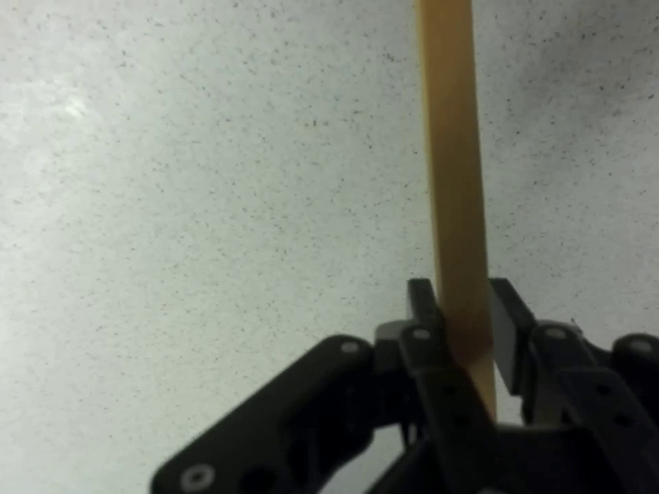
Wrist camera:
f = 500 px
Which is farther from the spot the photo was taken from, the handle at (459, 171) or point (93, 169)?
point (93, 169)
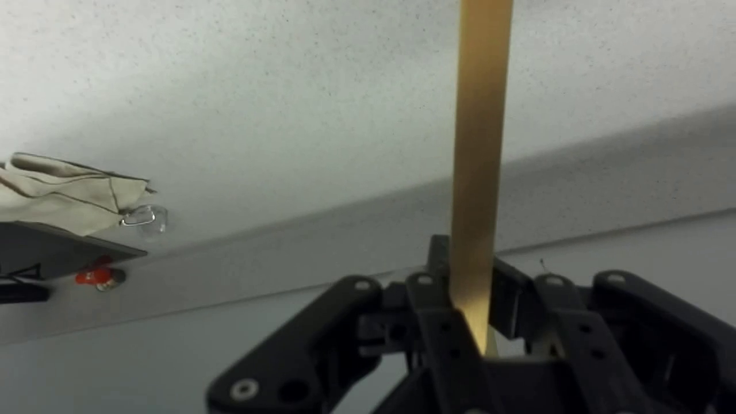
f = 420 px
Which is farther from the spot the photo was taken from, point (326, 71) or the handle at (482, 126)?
point (326, 71)
